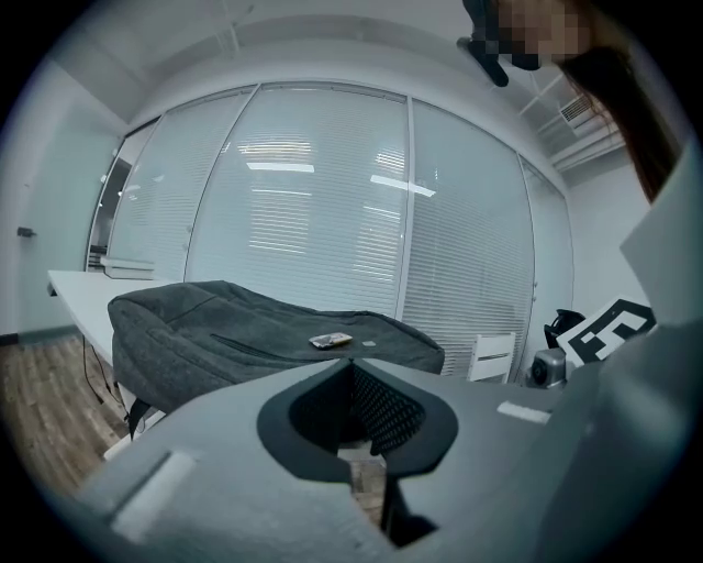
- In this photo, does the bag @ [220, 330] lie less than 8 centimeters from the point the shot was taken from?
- nope
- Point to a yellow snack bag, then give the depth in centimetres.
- I can't answer that: there isn't a yellow snack bag in the photo.
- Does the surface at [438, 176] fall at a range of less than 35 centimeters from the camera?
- nope
